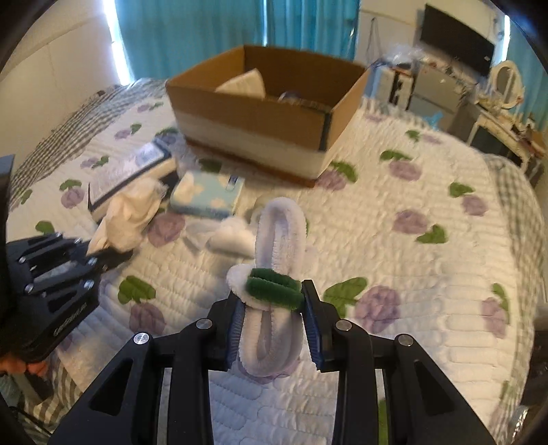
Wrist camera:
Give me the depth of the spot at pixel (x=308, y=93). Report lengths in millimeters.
296 millimeters
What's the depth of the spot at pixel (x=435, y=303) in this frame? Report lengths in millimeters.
136 millimeters
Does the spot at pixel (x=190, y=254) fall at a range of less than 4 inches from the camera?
no
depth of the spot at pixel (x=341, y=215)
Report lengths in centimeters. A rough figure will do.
22 centimeters
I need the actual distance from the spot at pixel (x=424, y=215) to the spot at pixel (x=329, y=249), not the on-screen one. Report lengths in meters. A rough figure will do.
0.13 meters
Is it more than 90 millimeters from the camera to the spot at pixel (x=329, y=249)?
yes
